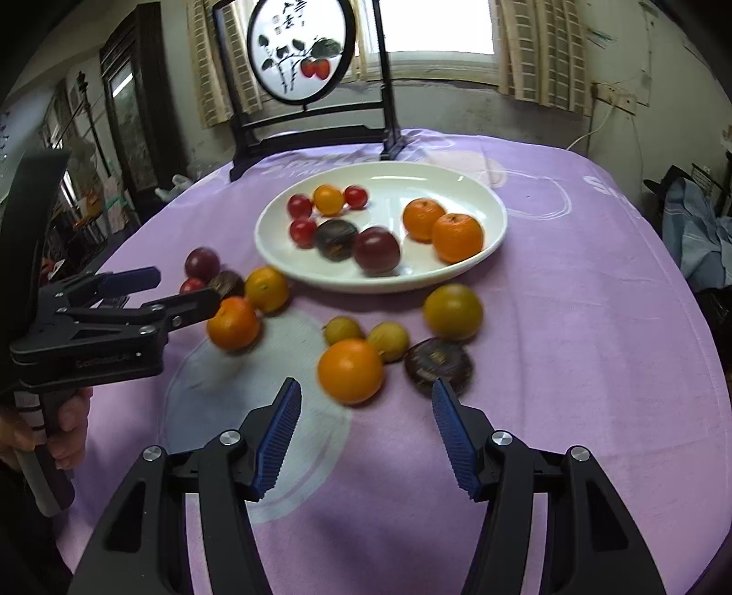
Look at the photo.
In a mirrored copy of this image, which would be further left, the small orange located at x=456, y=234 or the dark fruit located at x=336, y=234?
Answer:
The small orange.
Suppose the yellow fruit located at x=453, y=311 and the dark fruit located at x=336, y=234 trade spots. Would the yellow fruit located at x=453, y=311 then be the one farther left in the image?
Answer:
Yes.
